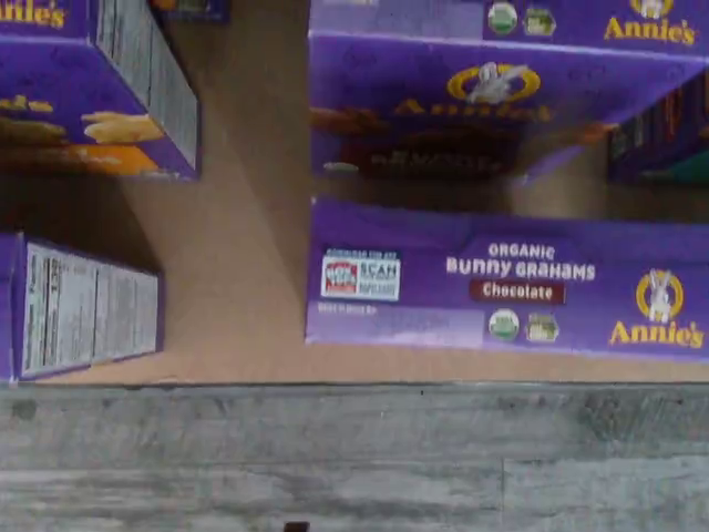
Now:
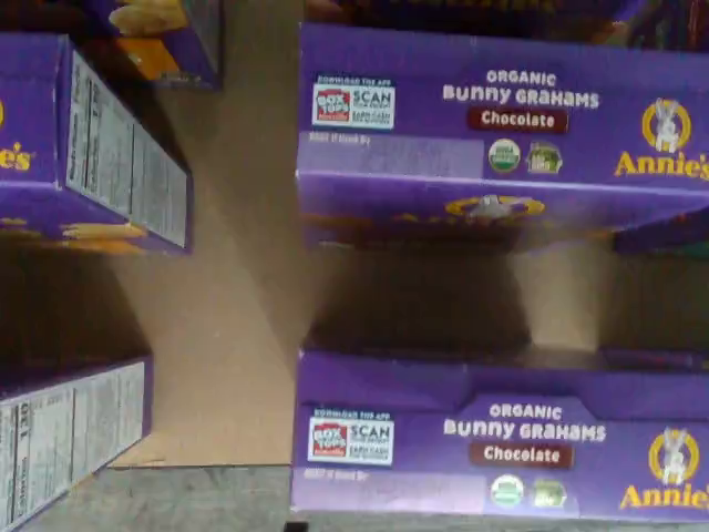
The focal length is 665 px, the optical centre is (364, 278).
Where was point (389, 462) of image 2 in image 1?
[395, 298]
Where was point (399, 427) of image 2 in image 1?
[405, 265]
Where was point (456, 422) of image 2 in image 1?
[458, 260]
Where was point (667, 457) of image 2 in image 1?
[653, 296]
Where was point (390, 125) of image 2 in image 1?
out of view
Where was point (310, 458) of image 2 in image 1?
[323, 294]
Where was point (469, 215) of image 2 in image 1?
[469, 99]
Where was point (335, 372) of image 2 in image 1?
[345, 216]
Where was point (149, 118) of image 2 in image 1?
hidden
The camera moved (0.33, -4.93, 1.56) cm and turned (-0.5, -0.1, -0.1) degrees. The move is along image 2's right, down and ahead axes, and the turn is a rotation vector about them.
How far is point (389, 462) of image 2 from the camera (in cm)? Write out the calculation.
In image 1: (395, 298)
Lens distortion: small
With the camera's turn undone = (395, 298) rotated by (0.5, 0.1, 0.1) degrees = (396, 292)
Shift in y = 292 - 462 = -170 px
Pixels from centre = 292 - 278 = 14 px
Depth = (focal length × move down - pixels from centre × move ahead) / shift = (665 × (-4.93) - 14 × 1.56) / (-170) = (-3278.45 - 21.84) / (-170) = -3300.29 / (-170) = 19.4 cm
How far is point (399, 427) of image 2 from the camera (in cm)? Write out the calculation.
In image 1: (405, 265)
Lens distortion: small
With the camera's turn undone = (405, 265) rotated by (0.5, 0.1, 0.1) degrees = (406, 259)
Shift in y = 259 - 427 = -168 px
Pixels from centre = 259 - 278 = -19 px
Depth = (focal length × move down - pixels from centre × move ahead) / shift = (665 × (-4.93) - (-19) × 1.56) / (-168) = (-3278.45 - (-29.64)) / (-168) = -3248.81 / (-168) = 19.3 cm
